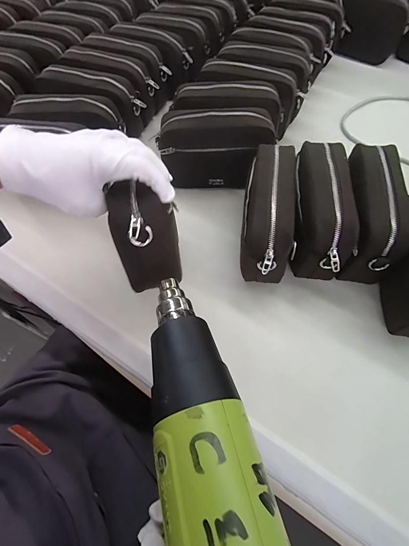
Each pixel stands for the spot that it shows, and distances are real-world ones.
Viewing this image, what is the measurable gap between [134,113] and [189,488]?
594mm

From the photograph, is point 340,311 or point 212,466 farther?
point 340,311

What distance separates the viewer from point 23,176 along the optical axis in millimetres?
237

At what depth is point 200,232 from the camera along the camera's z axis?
1.564 ft

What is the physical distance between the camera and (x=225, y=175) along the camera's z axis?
0.499 m

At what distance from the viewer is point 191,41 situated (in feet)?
2.050

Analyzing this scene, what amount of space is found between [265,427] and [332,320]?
17.9 cm

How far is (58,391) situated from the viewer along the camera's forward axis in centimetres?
44.6

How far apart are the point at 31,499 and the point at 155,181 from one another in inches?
14.65

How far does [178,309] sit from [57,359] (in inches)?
14.19

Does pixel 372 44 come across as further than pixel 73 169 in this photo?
Yes

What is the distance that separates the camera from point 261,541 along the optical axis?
15.0cm

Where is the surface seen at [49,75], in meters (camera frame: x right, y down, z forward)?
(-0.292, -0.372, 0.518)

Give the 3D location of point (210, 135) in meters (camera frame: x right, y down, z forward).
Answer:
(0.010, -0.222, 0.443)

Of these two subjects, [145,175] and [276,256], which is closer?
[145,175]

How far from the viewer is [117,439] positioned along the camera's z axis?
41.5cm

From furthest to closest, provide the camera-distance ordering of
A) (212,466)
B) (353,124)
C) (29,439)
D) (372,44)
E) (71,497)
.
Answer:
(372,44), (353,124), (29,439), (71,497), (212,466)

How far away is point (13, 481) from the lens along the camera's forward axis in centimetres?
31.9

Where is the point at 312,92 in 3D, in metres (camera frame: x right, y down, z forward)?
(0.262, -0.440, 0.671)

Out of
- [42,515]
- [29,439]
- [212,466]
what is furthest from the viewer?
[29,439]

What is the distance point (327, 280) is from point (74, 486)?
1.449 feet

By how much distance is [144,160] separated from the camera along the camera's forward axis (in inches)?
10.22

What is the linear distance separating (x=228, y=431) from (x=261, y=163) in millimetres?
332
